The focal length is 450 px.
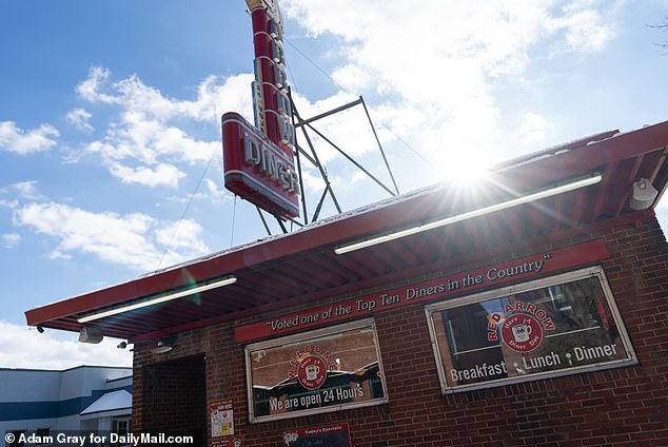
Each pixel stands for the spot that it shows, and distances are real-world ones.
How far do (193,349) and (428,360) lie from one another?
462 cm

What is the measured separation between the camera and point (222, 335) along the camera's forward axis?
8539 millimetres

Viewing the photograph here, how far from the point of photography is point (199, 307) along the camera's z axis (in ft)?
25.7

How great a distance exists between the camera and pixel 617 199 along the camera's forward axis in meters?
5.59

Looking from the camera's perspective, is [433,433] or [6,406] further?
[6,406]

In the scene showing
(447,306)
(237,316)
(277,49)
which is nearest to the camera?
(447,306)

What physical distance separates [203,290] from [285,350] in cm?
216

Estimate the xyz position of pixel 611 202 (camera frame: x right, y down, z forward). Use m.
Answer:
(3.52, -0.26, 5.70)

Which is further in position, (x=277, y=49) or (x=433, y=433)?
(x=277, y=49)

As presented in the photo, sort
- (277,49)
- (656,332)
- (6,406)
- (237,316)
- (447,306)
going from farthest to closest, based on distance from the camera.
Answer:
(6,406) → (277,49) → (237,316) → (447,306) → (656,332)

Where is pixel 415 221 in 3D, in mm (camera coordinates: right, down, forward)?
(958, -19, 5277)

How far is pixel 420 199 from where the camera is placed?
5.07 metres

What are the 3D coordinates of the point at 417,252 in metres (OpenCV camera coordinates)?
(1.22, 0.42, 6.56)

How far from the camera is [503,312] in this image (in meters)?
6.57

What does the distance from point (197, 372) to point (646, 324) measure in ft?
27.8

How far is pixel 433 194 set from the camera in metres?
5.02

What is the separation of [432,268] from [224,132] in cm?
460

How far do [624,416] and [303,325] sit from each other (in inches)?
186

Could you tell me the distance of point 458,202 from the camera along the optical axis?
16.4 feet

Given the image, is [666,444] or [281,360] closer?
[666,444]

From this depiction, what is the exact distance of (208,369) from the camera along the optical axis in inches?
334

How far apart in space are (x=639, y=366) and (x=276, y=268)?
4866mm

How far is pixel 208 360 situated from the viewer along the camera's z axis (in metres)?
8.52
